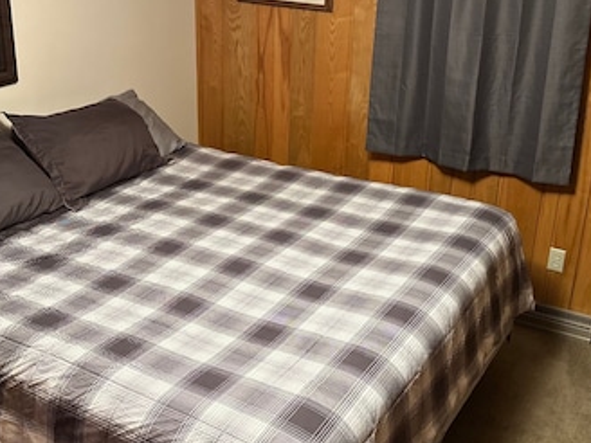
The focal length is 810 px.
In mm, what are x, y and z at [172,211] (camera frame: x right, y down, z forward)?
(-463, -38, 3022)

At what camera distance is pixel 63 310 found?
232cm

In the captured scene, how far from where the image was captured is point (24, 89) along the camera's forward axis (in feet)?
10.7

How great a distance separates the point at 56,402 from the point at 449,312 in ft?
3.75

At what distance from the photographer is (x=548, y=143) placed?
10.9ft

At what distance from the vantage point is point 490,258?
2.77 meters

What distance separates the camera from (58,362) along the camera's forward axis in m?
2.09

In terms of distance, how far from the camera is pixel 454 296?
250cm

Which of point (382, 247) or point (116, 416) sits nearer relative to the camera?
point (116, 416)

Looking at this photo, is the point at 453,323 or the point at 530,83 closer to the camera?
the point at 453,323

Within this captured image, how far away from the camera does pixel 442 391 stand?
7.81 feet

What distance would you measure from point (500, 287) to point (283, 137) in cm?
160

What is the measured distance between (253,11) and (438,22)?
0.98m

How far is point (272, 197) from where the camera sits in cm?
318

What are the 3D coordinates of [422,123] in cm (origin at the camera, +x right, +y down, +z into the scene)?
(56, -44, 359)

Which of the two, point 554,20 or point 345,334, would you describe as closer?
point 345,334

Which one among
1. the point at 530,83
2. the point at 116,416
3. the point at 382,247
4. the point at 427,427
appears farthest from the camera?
the point at 530,83

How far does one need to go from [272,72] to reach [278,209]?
1.13m

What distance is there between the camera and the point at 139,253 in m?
2.69

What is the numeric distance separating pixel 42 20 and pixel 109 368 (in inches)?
70.8

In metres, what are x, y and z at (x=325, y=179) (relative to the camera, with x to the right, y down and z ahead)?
(0.12, -0.18, 3.35)

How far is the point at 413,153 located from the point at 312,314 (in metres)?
1.51

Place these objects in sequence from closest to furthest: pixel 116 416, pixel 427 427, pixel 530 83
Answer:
pixel 116 416
pixel 427 427
pixel 530 83
